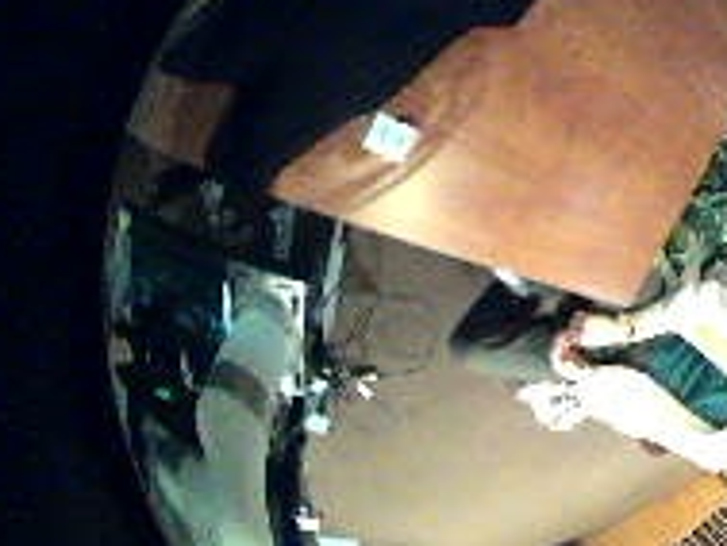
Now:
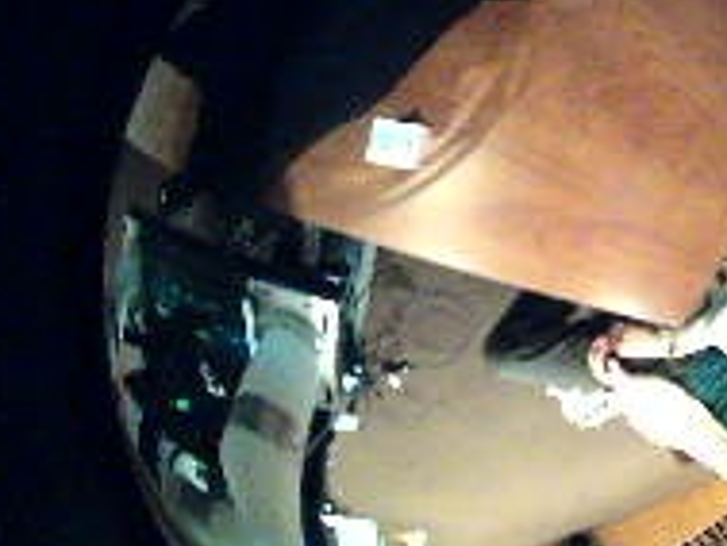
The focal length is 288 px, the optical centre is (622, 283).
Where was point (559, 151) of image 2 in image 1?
[518, 144]
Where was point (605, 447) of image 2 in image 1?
[581, 451]
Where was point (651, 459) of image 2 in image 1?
[626, 457]
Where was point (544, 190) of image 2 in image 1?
[505, 177]
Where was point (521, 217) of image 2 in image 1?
[486, 202]
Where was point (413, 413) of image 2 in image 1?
[384, 424]
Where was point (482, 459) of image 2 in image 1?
[460, 470]
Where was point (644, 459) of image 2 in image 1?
[619, 459]
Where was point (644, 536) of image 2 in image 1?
[632, 542]
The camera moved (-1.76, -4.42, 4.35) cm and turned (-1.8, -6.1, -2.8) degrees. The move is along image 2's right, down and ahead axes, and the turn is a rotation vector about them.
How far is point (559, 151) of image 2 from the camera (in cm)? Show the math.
Same point in image 1: (518, 144)
Lens distortion: too large to triangulate
Estimated depth ≈ 25.2 cm
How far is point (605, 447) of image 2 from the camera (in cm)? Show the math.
Same point in image 1: (581, 451)
Lens distortion: too large to triangulate
Estimated depth ≈ 220.5 cm
